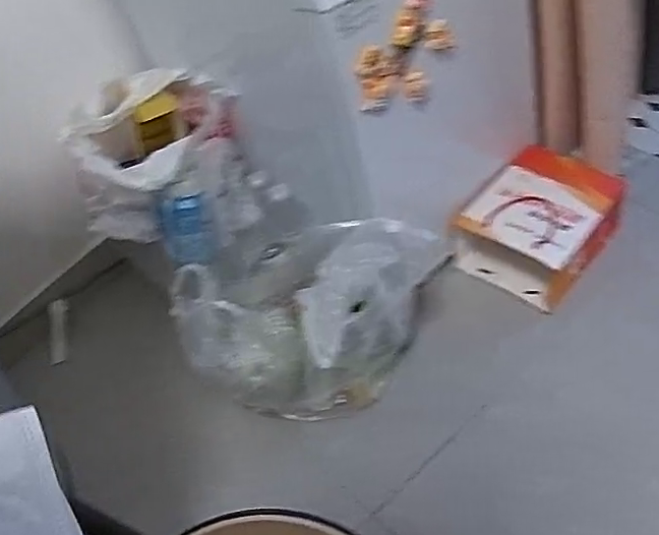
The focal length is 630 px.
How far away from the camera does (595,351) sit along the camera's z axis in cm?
94.0

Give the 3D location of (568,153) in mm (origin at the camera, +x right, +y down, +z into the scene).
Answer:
(457, -236, 1137)

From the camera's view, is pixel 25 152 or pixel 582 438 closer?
pixel 582 438

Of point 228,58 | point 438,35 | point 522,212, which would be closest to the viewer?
point 438,35

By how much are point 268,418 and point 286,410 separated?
53mm

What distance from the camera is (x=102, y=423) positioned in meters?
1.04

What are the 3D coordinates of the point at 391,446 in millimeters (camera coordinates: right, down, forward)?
(93, 262, 898)

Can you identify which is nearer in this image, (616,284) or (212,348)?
(212,348)

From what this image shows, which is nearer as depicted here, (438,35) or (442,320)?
(438,35)

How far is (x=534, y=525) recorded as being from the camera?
0.77 metres

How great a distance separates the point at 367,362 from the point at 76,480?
1.777 feet

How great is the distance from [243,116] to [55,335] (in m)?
0.60

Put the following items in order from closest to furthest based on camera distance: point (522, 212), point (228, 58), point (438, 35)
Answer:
point (438, 35) → point (228, 58) → point (522, 212)

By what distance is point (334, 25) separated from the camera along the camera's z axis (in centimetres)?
71.5

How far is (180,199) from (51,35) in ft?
1.50

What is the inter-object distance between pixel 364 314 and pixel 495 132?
441mm

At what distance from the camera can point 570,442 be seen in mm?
840

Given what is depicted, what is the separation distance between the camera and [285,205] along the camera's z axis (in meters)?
1.03

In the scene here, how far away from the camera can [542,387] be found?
3.001 feet

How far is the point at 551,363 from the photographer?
0.94m

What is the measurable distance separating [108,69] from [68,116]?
116 mm

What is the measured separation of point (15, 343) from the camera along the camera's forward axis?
123.0 centimetres

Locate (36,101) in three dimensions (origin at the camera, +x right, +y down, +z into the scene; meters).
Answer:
(-0.532, -0.334, 1.050)
